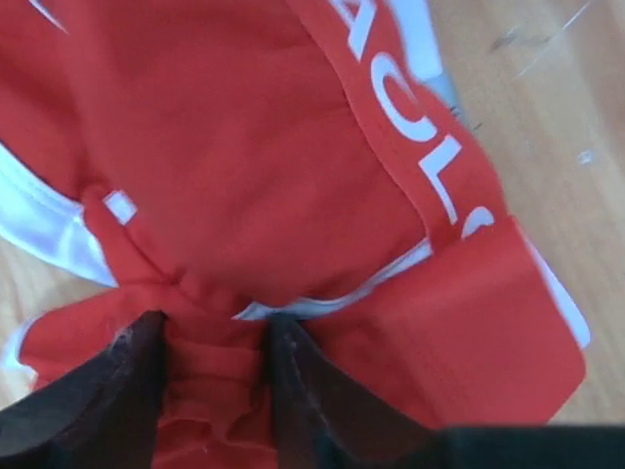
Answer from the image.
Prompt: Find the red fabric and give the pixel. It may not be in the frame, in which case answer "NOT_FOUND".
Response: x=241, y=106

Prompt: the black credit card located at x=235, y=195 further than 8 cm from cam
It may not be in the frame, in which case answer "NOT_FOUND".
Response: NOT_FOUND

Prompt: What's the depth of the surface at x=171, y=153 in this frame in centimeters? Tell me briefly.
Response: About 13.0 cm from the camera.

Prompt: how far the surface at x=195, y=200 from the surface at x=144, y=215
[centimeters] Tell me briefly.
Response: I'd say 1.5 cm.

